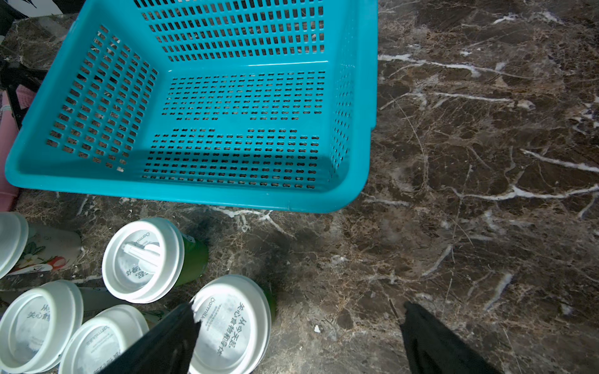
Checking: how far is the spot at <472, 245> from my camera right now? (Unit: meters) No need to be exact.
The depth is 0.21 m.
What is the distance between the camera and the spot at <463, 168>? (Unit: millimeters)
I'd say 236 mm.
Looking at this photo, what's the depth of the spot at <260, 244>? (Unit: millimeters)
252 mm or so.
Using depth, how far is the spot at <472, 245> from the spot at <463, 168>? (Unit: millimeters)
Somewhere around 78 mm.
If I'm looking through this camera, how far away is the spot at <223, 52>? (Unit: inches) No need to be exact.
The depth is 12 in.
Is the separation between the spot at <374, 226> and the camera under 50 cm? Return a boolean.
True
